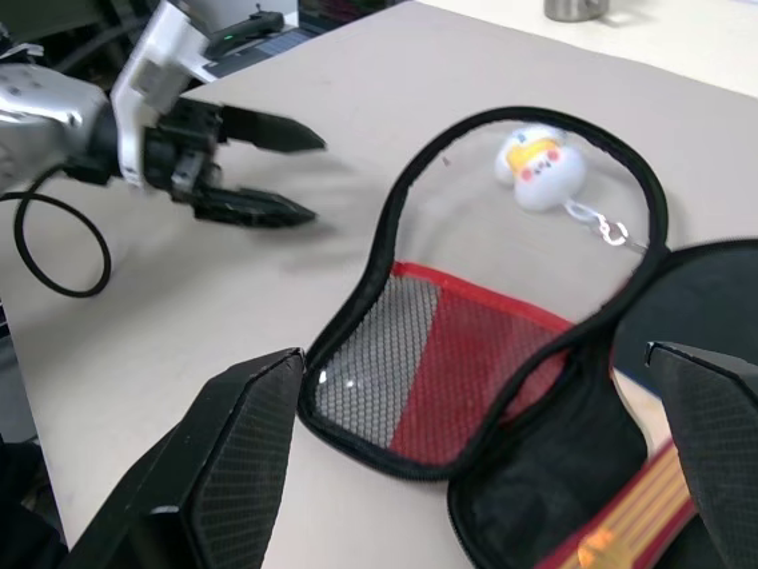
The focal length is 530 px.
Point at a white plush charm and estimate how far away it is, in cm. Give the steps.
Location: (543, 170)
Edge pixels: (513, 133), (569, 201)
Size in pixels = √((569 − 513)² + (201 − 133)²) = 88 px
Real size ≈ 6.3 cm
Depth = focal length × real size ÷ size in pixels = 530 × 6.3 ÷ 88 = 37.9 cm
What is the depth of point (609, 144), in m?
0.39
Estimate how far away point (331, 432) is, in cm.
27.0
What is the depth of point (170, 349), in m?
0.34
